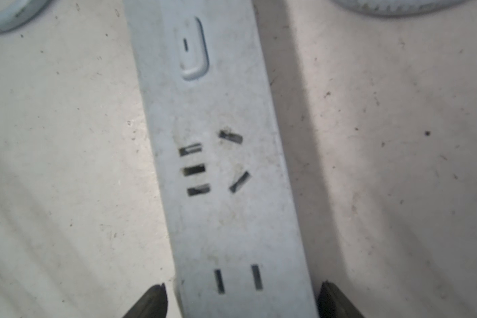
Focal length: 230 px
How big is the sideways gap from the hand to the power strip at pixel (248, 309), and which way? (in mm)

Right 2 mm

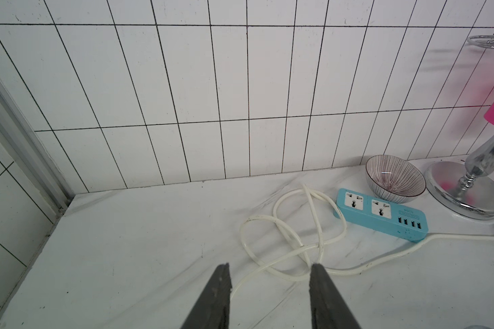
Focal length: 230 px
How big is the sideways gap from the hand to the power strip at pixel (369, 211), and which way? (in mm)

Right 189 mm

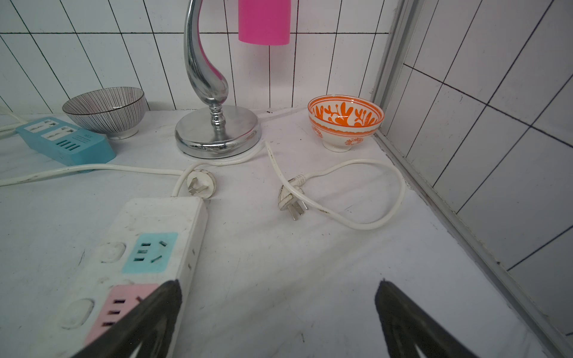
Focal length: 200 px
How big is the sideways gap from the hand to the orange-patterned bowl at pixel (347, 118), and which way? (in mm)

Right 115 mm

